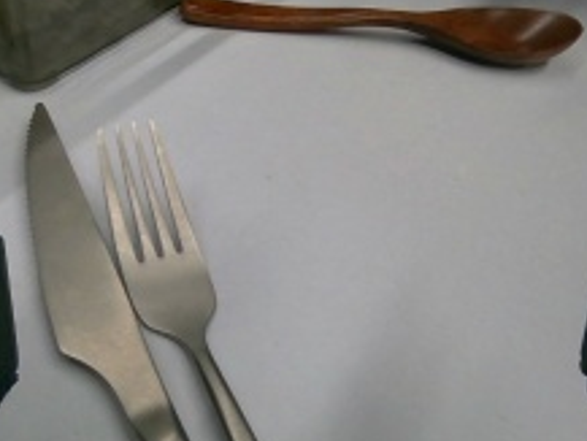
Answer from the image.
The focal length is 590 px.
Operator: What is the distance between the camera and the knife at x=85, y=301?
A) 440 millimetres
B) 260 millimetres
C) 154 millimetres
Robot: C
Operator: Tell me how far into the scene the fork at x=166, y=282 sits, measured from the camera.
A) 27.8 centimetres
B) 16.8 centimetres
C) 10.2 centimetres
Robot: B
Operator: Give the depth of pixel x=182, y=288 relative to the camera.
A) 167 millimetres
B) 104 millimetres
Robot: A
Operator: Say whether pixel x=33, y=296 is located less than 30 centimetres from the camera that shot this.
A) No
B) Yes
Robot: B
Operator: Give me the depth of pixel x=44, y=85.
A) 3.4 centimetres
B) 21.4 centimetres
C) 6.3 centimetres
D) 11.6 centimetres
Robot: B
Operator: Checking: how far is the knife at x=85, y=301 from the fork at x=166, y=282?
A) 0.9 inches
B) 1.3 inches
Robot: A
